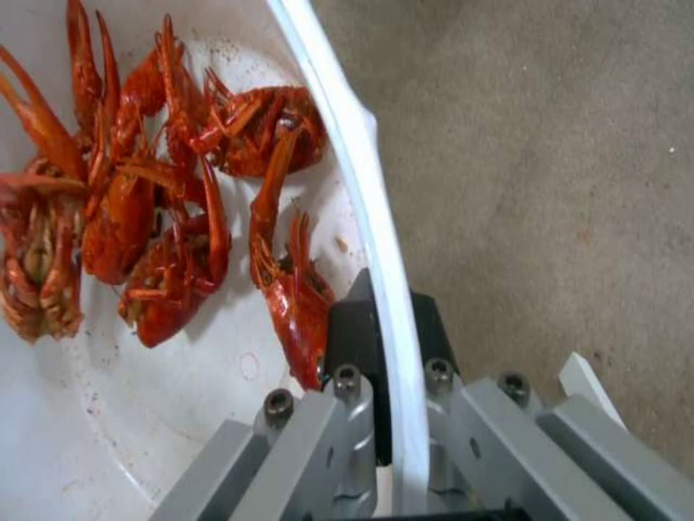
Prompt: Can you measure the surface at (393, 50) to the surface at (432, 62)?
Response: About 3.0 inches

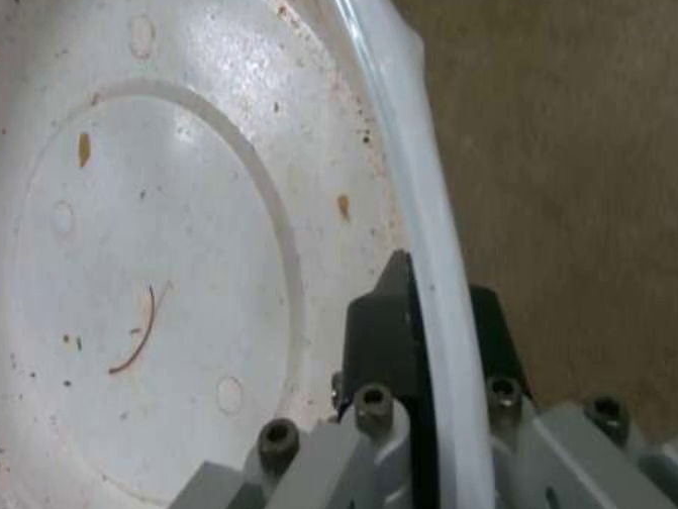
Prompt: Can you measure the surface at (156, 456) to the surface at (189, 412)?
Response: About 0.8 inches

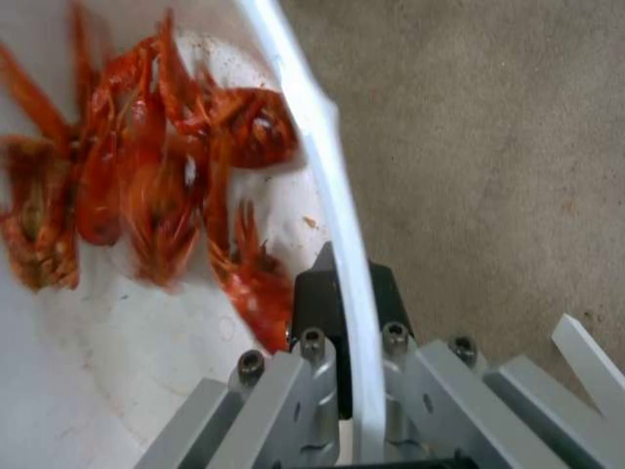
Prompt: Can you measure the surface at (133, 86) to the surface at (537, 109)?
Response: About 27.8 inches

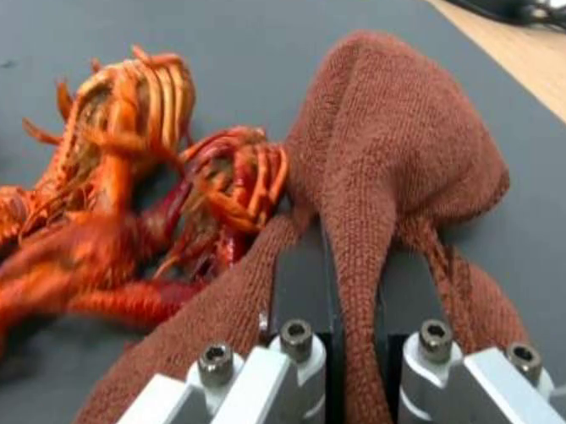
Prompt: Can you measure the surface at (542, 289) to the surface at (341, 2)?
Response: About 10.9 inches

